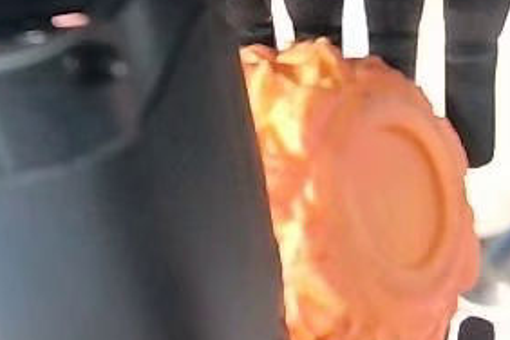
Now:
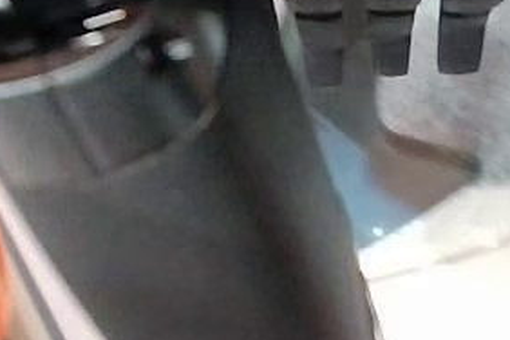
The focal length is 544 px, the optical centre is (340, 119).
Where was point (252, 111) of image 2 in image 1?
on the gripper
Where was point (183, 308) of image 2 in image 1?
on the gripper
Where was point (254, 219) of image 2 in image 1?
on the gripper
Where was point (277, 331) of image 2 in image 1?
on the gripper
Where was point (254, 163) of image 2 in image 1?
on the gripper
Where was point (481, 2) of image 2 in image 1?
on the gripper
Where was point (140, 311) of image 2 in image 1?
on the gripper
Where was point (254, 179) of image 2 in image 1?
on the gripper
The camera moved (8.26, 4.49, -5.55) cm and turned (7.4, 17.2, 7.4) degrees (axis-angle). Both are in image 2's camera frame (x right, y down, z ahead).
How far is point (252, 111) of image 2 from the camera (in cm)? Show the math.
In image 1: it moves with the camera, so can't triangulate
Depth by eye ~ 6.1 cm
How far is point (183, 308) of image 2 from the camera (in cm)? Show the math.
In image 1: it moves with the camera, so can't triangulate
Depth by eye ~ 6.9 cm
